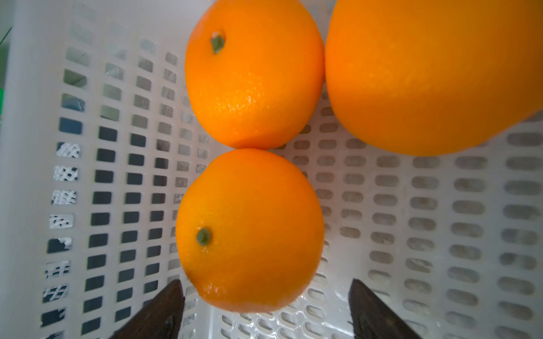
| required jaw opening for the orange at (249, 229) | 2.7 in |
| viewer distance to the orange at (249, 229) | 2.9 in |
